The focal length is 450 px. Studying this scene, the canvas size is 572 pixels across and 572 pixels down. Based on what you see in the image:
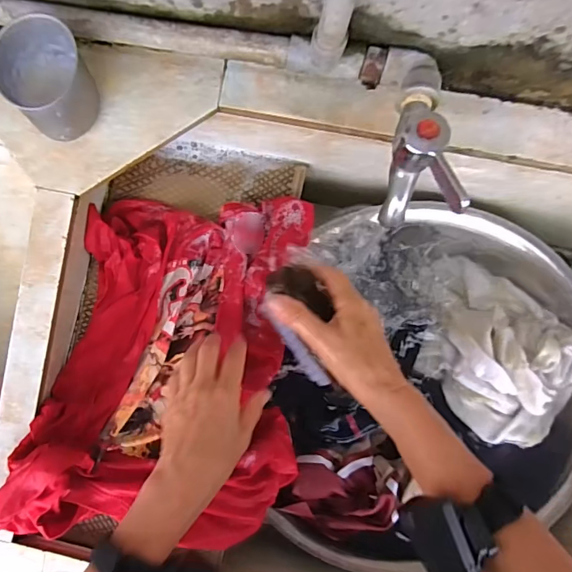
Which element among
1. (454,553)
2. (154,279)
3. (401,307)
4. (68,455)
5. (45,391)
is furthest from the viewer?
(401,307)

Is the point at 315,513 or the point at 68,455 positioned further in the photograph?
the point at 315,513

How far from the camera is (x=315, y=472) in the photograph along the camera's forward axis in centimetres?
49.4

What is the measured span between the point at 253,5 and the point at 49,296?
11.49 inches

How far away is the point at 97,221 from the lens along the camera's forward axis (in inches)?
18.22

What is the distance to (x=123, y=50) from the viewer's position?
1.469 ft

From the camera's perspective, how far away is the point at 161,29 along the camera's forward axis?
40.5 centimetres

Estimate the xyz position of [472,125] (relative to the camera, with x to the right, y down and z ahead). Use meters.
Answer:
(0.151, -0.130, 0.466)

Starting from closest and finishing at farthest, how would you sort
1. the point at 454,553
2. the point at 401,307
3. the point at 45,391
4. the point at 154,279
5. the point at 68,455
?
the point at 454,553 < the point at 68,455 < the point at 45,391 < the point at 154,279 < the point at 401,307

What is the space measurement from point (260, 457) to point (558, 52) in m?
0.400

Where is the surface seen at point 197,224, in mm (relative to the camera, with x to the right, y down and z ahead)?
(-99, -62, 497)

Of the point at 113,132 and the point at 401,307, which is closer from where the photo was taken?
the point at 113,132

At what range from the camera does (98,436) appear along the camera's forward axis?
16.39 inches

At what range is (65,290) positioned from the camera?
1.410 feet

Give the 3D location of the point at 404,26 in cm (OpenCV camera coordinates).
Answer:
(7.7, -18.0, 39.5)

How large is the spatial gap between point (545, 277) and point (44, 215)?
0.535 meters

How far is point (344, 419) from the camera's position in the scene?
52.1 centimetres

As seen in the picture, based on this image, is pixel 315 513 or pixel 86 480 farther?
pixel 315 513

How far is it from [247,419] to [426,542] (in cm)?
16.1

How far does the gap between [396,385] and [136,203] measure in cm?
33.3

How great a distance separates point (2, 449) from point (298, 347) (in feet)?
1.008

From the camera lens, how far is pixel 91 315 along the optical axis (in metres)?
0.468

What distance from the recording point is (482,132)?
467 millimetres
